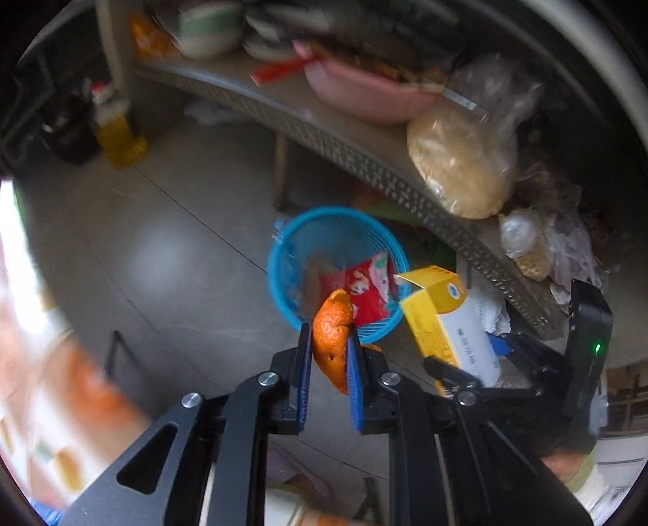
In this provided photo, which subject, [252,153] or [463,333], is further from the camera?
[252,153]

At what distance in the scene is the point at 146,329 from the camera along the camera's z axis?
49.4cm

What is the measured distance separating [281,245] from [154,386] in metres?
0.472

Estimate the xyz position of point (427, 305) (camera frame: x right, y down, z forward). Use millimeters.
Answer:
(84, 25, 191)

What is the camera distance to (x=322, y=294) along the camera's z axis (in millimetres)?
554

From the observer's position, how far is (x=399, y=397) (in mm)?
62

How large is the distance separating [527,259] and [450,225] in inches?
6.17

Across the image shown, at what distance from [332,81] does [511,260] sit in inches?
15.66

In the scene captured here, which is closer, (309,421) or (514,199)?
(514,199)

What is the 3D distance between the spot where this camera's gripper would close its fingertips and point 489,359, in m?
0.161

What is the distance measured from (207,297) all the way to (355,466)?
0.581 m

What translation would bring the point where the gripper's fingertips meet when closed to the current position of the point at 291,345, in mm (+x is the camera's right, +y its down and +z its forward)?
(-79, 135, 441)

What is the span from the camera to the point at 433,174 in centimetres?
32.1

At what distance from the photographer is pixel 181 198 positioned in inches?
24.33

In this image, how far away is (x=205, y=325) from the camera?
21.23 inches

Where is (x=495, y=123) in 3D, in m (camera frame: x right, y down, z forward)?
(0.243, -0.215, 0.243)

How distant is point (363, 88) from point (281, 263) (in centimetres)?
31.3

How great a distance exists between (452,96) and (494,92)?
0.078 meters

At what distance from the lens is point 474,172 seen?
29.1cm

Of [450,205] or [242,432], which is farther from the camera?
[450,205]

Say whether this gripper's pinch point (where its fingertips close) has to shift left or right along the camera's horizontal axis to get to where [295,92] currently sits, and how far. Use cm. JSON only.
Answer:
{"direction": "left", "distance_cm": 5.0}

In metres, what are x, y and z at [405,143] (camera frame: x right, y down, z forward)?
(0.129, -0.210, 0.347)

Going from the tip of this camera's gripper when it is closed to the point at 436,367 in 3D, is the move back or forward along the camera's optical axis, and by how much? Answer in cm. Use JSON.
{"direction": "forward", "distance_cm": 4.9}

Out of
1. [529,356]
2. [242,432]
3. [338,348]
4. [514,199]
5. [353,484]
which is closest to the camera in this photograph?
[242,432]

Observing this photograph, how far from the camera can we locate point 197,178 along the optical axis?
0.648 metres

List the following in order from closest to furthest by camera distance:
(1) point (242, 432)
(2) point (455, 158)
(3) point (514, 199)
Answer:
(1) point (242, 432), (2) point (455, 158), (3) point (514, 199)

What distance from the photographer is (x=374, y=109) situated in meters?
0.315
